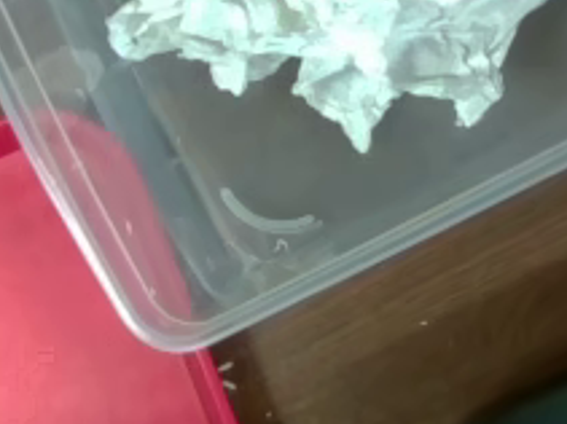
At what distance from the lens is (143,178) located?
34.5 cm

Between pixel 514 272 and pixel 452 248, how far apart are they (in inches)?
0.97

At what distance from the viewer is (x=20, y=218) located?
0.37m

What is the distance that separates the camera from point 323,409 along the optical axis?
1.158 feet

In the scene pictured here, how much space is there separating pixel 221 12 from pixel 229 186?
0.07 m

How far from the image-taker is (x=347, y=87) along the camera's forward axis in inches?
12.35

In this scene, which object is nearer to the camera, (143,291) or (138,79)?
(143,291)

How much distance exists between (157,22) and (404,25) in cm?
9.0

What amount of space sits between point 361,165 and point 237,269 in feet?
0.21

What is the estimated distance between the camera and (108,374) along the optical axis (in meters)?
0.37

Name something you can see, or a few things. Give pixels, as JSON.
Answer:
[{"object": "clear plastic tub", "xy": [38, 116]}]

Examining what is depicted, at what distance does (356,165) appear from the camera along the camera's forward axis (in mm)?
342

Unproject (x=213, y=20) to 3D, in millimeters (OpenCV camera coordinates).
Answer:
(-25, -70, 311)

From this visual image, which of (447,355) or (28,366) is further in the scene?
(28,366)

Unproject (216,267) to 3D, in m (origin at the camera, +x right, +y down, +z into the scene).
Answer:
(-0.027, 0.021, 0.352)

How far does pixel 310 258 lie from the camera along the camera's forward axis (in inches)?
13.61

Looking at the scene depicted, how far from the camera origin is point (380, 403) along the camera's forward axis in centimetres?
34.9

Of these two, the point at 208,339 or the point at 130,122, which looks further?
the point at 130,122
